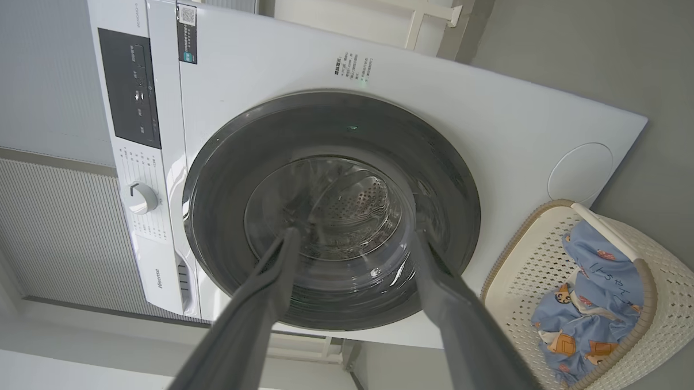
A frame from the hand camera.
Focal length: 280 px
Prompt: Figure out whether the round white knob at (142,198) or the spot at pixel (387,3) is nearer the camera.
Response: The round white knob at (142,198).

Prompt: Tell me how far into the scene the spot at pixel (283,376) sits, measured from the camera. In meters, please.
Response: Roughly 1.589m.

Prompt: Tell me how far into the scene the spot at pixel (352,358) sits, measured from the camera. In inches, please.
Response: Roughly 66.2in.

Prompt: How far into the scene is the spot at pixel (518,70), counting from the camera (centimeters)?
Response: Roughly 74.8cm.

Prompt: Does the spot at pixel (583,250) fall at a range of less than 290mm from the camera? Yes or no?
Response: No.

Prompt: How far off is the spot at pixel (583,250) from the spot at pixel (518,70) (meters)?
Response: Roughly 0.567m.

